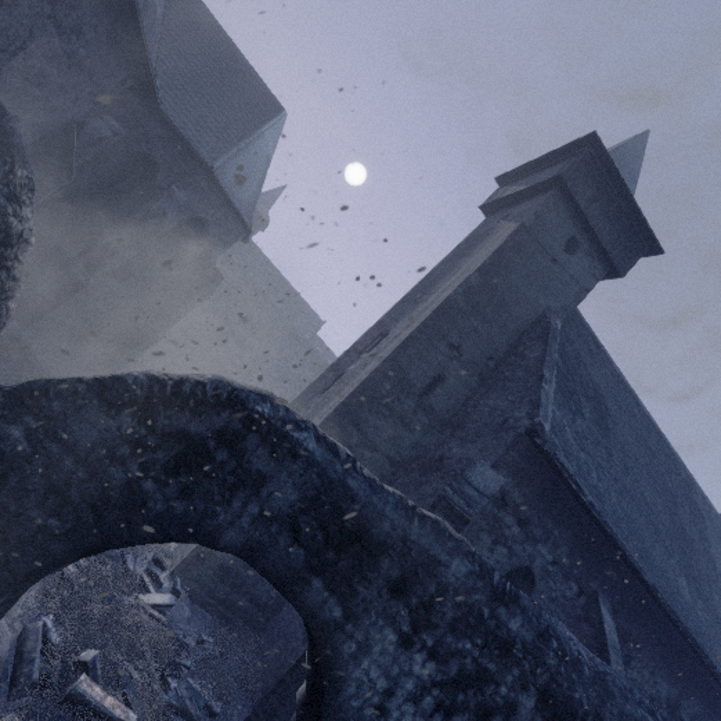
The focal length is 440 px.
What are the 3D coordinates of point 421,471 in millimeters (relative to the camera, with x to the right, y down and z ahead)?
(1466, 2582, 10672)

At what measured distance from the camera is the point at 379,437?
35.6 feet

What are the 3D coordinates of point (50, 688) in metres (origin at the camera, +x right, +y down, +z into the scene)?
(-3.43, 3.62, 5.32)

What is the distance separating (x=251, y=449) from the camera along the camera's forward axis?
389cm

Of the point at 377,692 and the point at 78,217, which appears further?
the point at 78,217

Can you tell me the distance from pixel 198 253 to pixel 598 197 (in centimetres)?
1336

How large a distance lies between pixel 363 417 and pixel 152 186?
1042cm

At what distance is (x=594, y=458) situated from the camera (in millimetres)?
11006

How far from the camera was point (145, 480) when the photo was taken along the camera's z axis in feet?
12.0

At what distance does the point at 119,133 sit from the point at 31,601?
42.6 ft

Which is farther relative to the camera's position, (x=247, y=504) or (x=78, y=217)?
(x=78, y=217)

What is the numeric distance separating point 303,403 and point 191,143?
9.32 m

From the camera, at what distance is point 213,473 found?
12.5 ft

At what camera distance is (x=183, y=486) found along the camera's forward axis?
3.74m

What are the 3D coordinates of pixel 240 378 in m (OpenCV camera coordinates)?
(-7.84, 1.08, 29.49)

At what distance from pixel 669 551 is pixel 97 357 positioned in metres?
18.3

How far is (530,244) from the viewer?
1205 cm

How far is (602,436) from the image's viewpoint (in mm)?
12011

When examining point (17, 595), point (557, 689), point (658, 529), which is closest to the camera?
point (17, 595)

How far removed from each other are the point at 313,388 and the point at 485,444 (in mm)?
5354

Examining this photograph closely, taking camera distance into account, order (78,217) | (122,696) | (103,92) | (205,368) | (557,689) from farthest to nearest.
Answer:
(205,368), (78,217), (103,92), (122,696), (557,689)

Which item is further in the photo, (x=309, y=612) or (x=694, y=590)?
(x=694, y=590)

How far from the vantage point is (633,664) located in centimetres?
1080
